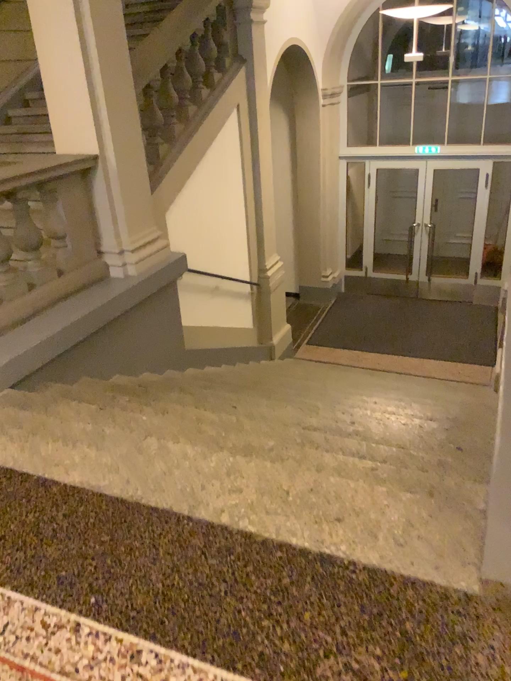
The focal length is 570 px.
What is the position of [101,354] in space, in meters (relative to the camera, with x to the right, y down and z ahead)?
(-1.08, 0.15, 4.00)

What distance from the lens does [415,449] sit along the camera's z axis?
2734 mm

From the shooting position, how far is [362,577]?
1669mm

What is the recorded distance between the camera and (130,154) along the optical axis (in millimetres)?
4223

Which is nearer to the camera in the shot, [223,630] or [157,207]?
[223,630]

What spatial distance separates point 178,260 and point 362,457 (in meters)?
2.52

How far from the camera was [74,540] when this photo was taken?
1876mm

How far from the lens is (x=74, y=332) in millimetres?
3598

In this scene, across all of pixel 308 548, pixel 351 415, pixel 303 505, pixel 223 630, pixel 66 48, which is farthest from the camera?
pixel 66 48

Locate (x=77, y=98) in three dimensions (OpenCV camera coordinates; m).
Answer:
(-1.21, -1.60, 3.87)

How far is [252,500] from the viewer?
6.54 ft

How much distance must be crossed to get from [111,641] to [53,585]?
297mm

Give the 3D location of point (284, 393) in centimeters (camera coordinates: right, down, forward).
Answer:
(21, 43, 401)

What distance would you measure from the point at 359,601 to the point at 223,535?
19.0 inches

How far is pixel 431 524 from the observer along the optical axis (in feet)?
6.07

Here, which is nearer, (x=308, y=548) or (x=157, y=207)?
(x=308, y=548)

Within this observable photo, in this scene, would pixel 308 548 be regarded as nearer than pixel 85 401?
Yes

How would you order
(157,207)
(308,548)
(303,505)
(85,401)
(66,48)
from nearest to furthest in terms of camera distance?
(308,548)
(303,505)
(85,401)
(66,48)
(157,207)

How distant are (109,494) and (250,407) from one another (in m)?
1.44

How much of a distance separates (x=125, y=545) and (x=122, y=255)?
2.87 meters

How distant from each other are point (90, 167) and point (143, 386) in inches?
60.9

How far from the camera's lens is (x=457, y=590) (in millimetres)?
1612

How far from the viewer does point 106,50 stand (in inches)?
150
